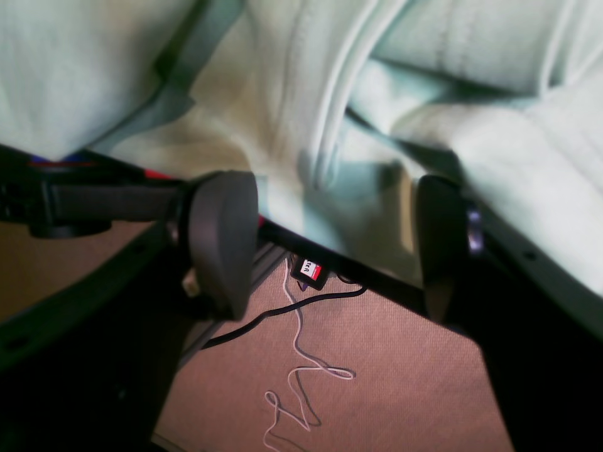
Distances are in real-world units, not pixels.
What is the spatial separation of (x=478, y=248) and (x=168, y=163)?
10.3 centimetres

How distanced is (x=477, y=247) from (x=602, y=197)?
1.77 inches

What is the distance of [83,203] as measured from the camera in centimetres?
12.7

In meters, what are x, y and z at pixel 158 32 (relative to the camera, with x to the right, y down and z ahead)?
(-0.049, -0.066, 0.122)

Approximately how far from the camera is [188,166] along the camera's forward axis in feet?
0.399

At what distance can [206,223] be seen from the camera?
8.2 centimetres

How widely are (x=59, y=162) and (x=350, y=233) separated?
0.360 feet

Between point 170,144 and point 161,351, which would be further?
point 170,144

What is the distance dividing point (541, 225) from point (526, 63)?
0.137ft

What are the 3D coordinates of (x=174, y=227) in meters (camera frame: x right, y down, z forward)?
(-0.029, 0.000, 0.082)

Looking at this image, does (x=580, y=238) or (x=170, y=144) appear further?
(x=170, y=144)

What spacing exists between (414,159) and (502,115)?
0.080ft

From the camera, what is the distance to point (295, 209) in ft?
0.376

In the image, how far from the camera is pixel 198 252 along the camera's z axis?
0.083 m

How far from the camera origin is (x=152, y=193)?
0.124m

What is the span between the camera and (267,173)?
0.373 feet

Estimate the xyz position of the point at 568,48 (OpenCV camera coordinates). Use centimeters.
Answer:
(6.7, -4.5, 8.0)

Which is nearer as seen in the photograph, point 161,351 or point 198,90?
point 161,351

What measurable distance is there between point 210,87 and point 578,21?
105 mm

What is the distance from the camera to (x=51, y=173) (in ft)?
0.418

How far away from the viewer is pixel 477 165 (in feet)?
0.269
